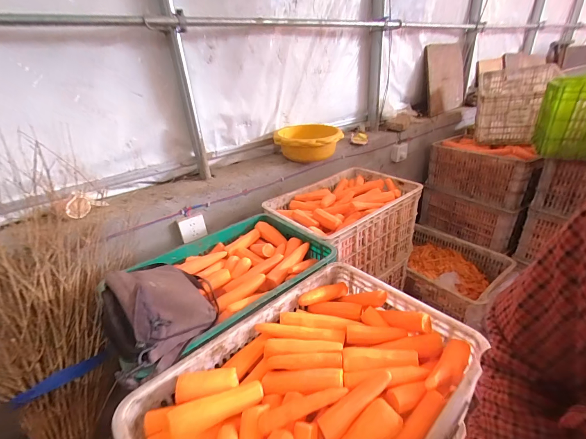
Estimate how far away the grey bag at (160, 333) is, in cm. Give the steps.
Endpoints: (134, 270), (134, 388)
Physical size ≈ 24.6 cm
Size in pixels = 388 - 270 = 118 px
Focal length ≈ 280 px
Distance = focal length * physical size / size in pixels = 280 * 24.6 / 118 = 58.4 cm
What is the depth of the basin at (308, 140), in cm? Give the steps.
Endpoints: (273, 140), (343, 136)
Physical size ≈ 31.1 cm
Size in pixels = sqrt((343 - 273)^2 + (140 - 136)^2) = 70 px
Distance = focal length * physical size / size in pixels = 280 * 31.1 / 70 = 124.4 cm
